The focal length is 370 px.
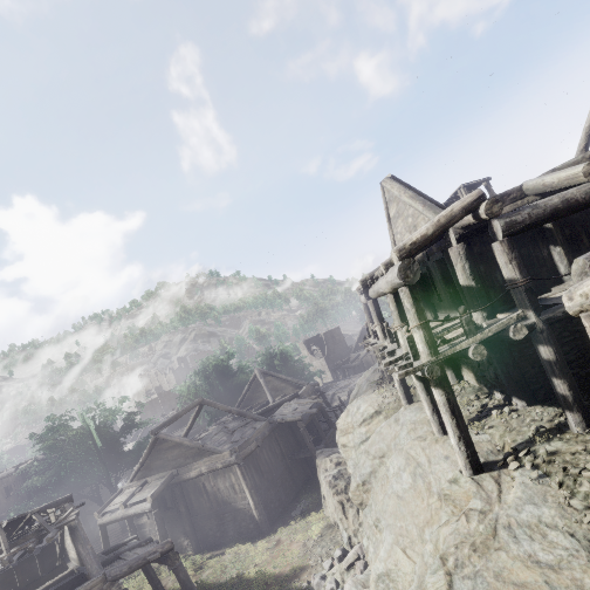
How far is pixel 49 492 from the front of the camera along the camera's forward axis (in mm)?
33617

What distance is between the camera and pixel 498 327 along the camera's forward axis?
324 inches

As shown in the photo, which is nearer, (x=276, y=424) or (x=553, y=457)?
(x=553, y=457)

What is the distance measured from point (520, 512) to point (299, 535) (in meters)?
15.1

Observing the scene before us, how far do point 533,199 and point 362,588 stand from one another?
1180 centimetres

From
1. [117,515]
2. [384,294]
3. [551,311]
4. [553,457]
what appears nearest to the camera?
[553,457]

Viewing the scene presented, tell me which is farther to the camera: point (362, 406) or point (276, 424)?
point (276, 424)

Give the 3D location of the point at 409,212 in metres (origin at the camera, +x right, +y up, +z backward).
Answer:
(4.24, 3.05, -14.00)

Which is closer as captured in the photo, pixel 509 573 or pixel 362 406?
pixel 509 573

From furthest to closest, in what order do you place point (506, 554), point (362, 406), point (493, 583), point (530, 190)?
point (362, 406)
point (530, 190)
point (506, 554)
point (493, 583)

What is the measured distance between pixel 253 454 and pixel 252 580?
724 cm

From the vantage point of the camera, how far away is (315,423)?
27.3m

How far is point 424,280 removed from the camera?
49.1 feet

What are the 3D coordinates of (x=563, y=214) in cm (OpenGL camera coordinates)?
(593, 176, -834)

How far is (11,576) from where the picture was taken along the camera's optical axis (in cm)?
1710

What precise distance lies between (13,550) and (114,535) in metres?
23.9

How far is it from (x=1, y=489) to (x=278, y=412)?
83.7 feet

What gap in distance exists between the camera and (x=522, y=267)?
8.30 metres

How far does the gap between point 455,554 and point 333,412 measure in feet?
94.2

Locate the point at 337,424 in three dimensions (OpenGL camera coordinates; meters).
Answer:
(2.17, -6.62, -19.06)

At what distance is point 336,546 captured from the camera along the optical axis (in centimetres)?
1631

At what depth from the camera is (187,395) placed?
152ft

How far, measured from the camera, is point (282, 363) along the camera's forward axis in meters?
53.3
